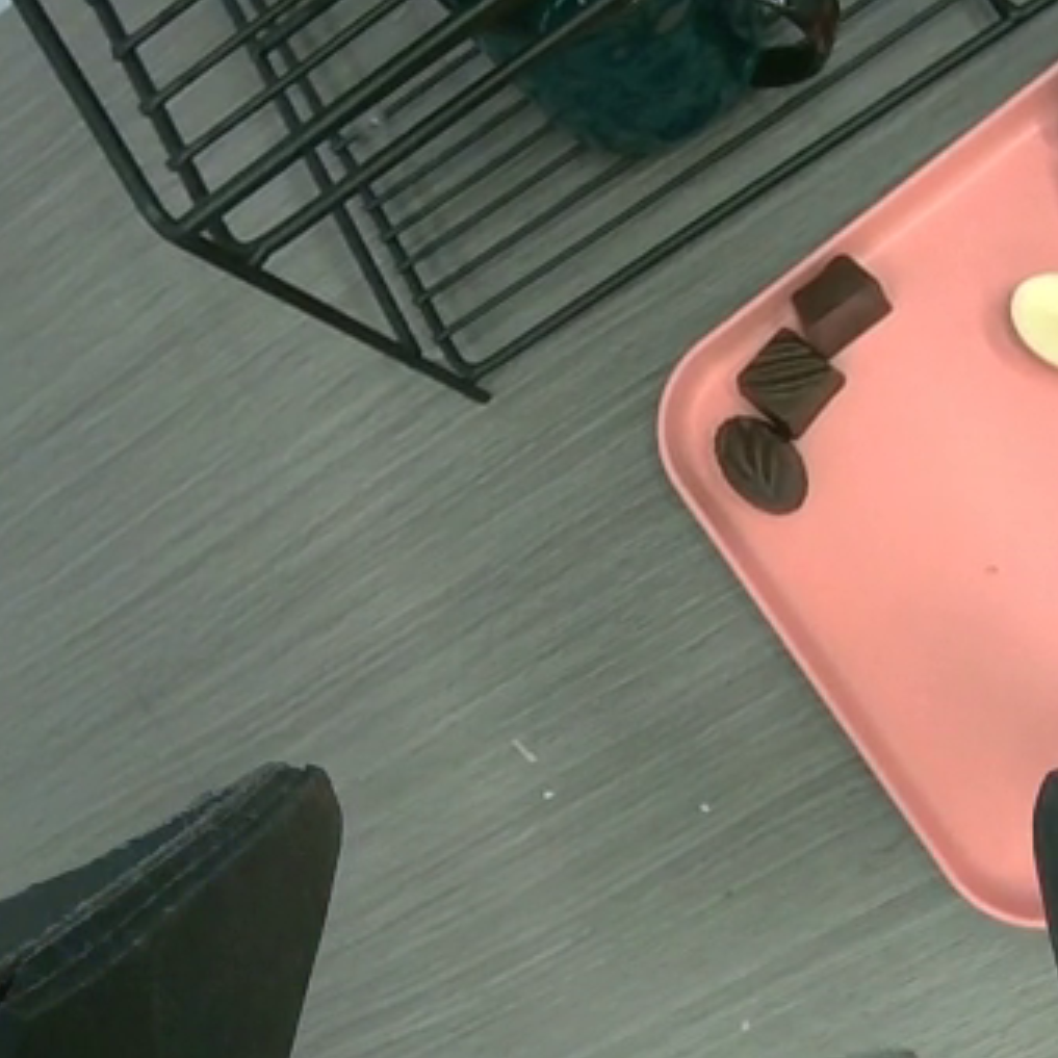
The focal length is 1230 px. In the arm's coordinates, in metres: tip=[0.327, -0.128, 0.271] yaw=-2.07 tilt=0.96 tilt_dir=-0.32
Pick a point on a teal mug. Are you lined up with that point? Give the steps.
Teal mug: at (641, 70)
Where the gripper would land if lowered vertically: (884, 744)
Offset right in the picture ~ -0.059 m
Offset up in the picture ~ 0.194 m
Picture right, in the arm's axes = (cos(yaw), sin(yaw)) = (cos(-2.07), sin(-2.07)) = (-0.479, -0.878)
Picture up, in the arm's axes = (-sin(yaw), cos(yaw)) = (0.878, -0.479)
Move = offset right * picture right + offset up * picture up = -0.059 * (-0.479, -0.878) + 0.194 * (0.878, -0.479) = (0.199, -0.041) m
New position = tip + move = (0.327, -0.128) + (0.199, -0.041) = (0.526, -0.169) m
Length of the move = sqrt(0.199**2 + (-0.041)**2) = 0.203 m
Lined up (within 0.02 m)? 0.203 >= 0.02, so no
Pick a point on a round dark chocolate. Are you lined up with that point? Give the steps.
Round dark chocolate: at (759, 463)
Where the gripper would land if lowered vertically: (884, 744)
Offset right in the picture ~ -0.036 m
Offset up in the picture ~ 0.090 m
Picture right, in the arm's axes = (cos(yaw), sin(yaw)) = (cos(-2.07), sin(-2.07)) = (-0.479, -0.878)
Picture up, in the arm's axes = (-sin(yaw), cos(yaw)) = (0.878, -0.479)
Move = offset right * picture right + offset up * picture up = -0.036 * (-0.479, -0.878) + 0.090 * (0.878, -0.479) = (0.096, -0.012) m
New position = tip + move = (0.327, -0.128) + (0.096, -0.012) = (0.423, -0.140) m
Length of the move = sqrt(0.096**2 + (-0.012)**2) = 0.097 m
Lined up (within 0.02 m)? 0.097 >= 0.02, so no
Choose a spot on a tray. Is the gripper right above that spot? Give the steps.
Tray: at (1009, 532)
Where the gripper would land if lowered vertically: (884, 744)
Offset right in the picture ~ 0.040 m
Offset up in the picture ~ 0.066 m
Picture right, in the arm's axes = (cos(yaw), sin(yaw)) = (cos(-2.07), sin(-2.07)) = (-0.479, -0.878)
Picture up, in the arm's axes = (-sin(yaw), cos(yaw)) = (0.878, -0.479)
Move = offset right * picture right + offset up * picture up = 0.040 * (-0.479, -0.878) + 0.066 * (0.878, -0.479) = (0.039, -0.067) m
New position = tip + move = (0.327, -0.128) + (0.039, -0.067) = (0.366, -0.195) m
Length of the move = sqrt(0.039**2 + (-0.067)**2) = 0.078 m
Lined up (within 0.02 m)? 0.078 >= 0.02, so no
